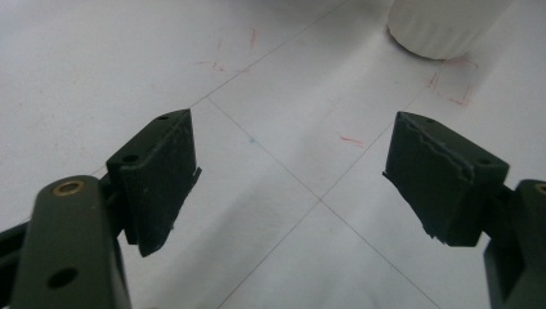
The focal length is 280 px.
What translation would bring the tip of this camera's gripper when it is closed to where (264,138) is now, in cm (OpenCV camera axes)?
(-1.0, -0.5, 5.4)

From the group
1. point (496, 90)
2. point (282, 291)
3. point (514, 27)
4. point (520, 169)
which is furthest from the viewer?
point (514, 27)

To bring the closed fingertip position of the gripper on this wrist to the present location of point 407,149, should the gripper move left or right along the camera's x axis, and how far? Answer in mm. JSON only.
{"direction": "right", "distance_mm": 40}

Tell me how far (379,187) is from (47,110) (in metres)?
0.194

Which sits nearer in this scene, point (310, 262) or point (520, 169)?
point (310, 262)

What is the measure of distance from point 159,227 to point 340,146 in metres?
0.112

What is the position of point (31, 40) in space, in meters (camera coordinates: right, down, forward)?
(-0.162, -0.076, 0.186)

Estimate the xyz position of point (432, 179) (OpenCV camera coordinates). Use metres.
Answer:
(0.047, 0.007, 0.082)

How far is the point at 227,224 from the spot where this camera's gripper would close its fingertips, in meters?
0.056

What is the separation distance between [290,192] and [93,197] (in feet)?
0.313

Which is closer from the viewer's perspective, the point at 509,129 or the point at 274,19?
the point at 509,129

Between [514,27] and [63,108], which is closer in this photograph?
[63,108]

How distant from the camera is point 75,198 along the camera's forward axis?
0.068 metres

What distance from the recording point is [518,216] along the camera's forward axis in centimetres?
6.2

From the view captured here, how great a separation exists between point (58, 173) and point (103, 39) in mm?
101

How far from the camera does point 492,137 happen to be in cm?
17.0

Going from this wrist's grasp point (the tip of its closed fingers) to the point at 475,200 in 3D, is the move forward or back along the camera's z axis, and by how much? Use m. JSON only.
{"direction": "back", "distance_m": 0.037}

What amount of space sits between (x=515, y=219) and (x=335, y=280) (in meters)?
0.083

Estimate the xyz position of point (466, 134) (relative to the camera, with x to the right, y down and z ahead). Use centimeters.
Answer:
(11.9, -1.2, 17.0)

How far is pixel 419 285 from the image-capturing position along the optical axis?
0.129 m

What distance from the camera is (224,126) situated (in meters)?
0.163

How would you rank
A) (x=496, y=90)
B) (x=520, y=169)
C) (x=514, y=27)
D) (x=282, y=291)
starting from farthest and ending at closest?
1. (x=514, y=27)
2. (x=496, y=90)
3. (x=520, y=169)
4. (x=282, y=291)

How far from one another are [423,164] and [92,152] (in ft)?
0.518

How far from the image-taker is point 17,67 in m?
0.174

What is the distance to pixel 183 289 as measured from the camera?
123mm

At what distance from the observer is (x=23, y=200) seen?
136 millimetres

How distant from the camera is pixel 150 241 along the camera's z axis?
78mm
